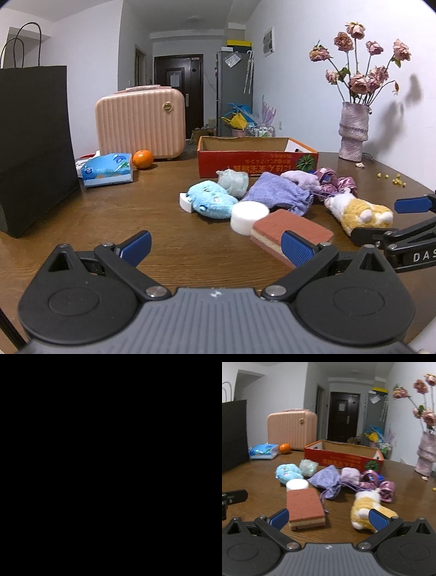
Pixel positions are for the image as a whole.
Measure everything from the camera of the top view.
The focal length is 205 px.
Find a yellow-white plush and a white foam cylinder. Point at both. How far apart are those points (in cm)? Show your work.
Yellow-white plush: at (360, 215), depth ≈ 24.9 cm
White foam cylinder: at (249, 216), depth ≈ 29.1 cm
Gap across the image ≈ 16.7 cm
Depth gap = 29.1 - 24.9 = 4.2 cm
Distance = √(gap across the image² + depth gap²) = √(16.7² + 4.2²) = 17.2 cm
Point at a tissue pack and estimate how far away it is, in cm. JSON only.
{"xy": [107, 170], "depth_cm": 44.9}
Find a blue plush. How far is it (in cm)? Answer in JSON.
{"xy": [212, 200], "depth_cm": 32.4}
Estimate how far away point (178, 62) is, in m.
4.167
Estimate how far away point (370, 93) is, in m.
0.556
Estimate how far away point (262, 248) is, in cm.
26.8
